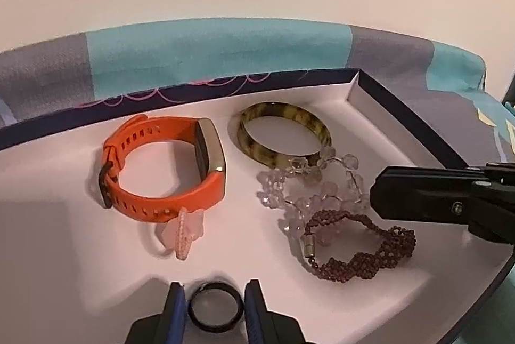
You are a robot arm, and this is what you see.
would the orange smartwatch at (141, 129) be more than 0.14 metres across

no

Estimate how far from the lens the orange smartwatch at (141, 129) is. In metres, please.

approximately 0.179 metres

